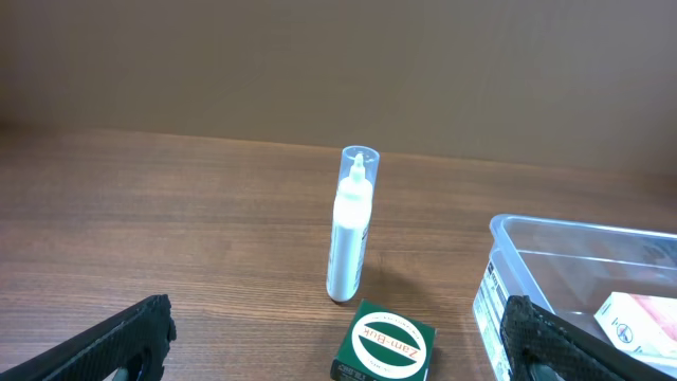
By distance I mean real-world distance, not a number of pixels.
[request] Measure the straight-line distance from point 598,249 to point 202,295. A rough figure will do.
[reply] 355 mm
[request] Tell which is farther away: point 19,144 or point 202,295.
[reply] point 19,144
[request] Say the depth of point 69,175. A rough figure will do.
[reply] 463 mm
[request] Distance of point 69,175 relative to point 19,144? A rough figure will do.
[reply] 150 mm
